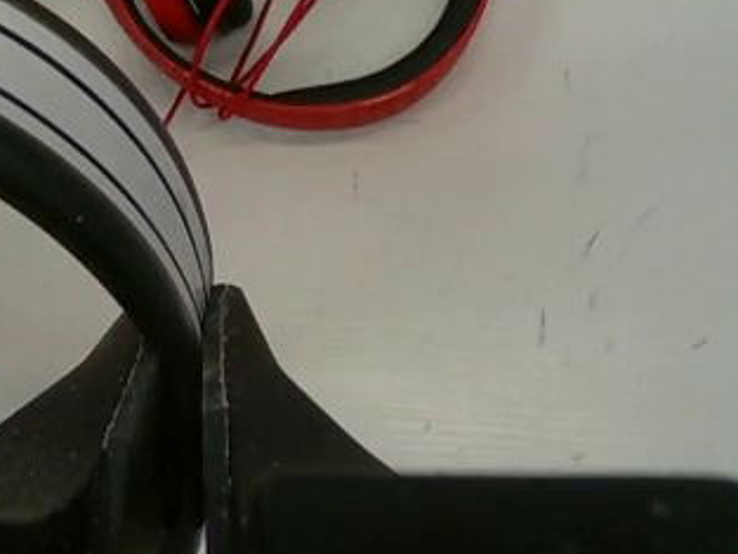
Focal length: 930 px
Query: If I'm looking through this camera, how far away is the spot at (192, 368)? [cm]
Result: Roughly 10.7 centimeters
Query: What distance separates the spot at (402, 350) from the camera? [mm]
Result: Roughly 413 millimeters
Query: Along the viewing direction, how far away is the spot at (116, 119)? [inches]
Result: Roughly 4.4 inches
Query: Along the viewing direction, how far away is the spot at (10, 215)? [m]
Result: Roughly 0.434 meters
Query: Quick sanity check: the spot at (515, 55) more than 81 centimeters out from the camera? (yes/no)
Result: No
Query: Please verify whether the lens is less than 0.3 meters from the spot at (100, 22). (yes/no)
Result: No
